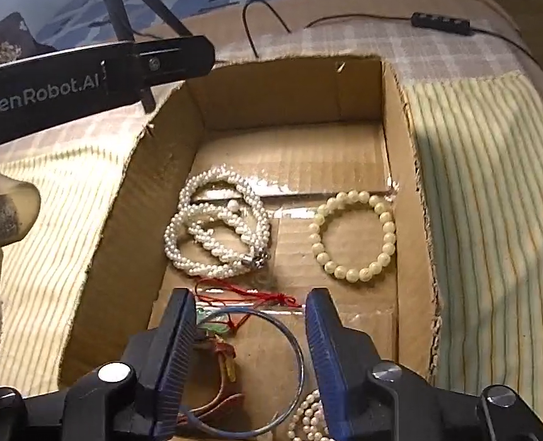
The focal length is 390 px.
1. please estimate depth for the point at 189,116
0.307 m
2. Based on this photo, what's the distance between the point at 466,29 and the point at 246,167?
0.297 m
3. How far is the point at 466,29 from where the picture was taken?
0.354 m
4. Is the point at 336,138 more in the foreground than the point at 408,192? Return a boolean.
false
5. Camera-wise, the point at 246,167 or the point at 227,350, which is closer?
the point at 227,350
